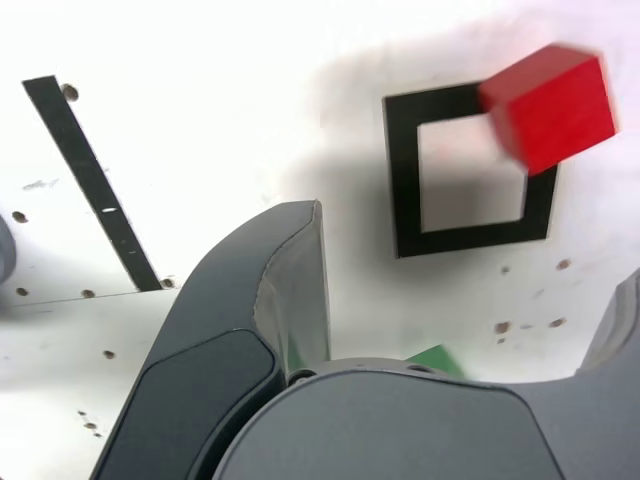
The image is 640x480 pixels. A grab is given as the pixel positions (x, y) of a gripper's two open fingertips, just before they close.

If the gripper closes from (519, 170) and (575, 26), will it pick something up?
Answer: Yes

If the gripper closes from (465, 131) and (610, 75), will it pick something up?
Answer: Yes

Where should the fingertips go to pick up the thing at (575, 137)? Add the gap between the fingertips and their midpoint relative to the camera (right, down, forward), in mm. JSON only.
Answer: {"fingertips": [[471, 148], [606, 53]], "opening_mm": 70, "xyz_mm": [109, -68, 194]}

